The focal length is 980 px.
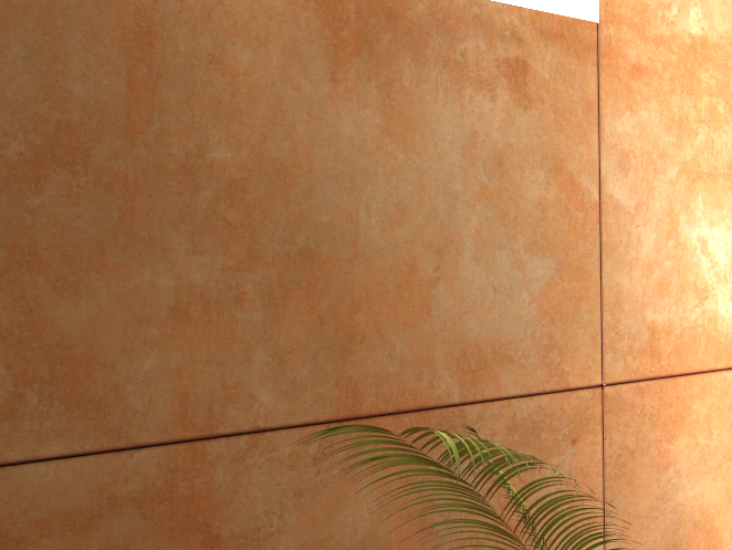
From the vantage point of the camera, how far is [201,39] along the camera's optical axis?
1.41 meters

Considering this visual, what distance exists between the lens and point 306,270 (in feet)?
4.97

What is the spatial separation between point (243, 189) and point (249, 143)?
0.07 m

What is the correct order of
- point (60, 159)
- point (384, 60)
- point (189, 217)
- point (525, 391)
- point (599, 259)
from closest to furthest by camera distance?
point (60, 159) → point (189, 217) → point (384, 60) → point (525, 391) → point (599, 259)

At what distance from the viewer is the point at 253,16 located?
1.46m

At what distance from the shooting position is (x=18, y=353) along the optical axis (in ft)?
4.10

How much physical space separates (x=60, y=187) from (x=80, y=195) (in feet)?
0.09

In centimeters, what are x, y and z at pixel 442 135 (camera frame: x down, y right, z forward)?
(-24, 13, 169)

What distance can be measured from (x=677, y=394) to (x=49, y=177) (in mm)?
1398

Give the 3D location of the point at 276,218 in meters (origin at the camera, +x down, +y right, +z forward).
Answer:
(-0.09, -0.13, 1.48)

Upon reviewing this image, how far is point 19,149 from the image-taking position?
125cm

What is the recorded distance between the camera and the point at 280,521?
1.48m

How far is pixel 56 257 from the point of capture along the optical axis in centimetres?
128

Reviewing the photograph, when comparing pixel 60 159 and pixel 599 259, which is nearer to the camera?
pixel 60 159

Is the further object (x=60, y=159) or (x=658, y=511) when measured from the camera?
(x=658, y=511)

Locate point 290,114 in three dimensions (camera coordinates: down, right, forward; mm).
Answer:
(-244, -116, 1499)

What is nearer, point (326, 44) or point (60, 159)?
point (60, 159)

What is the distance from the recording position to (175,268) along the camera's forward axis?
138 cm

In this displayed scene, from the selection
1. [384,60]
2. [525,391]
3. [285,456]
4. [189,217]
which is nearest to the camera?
[189,217]

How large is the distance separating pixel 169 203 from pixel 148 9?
267 mm

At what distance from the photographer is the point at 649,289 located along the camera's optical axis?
6.66ft

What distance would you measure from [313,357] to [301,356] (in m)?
0.02

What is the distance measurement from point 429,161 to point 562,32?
0.43 m
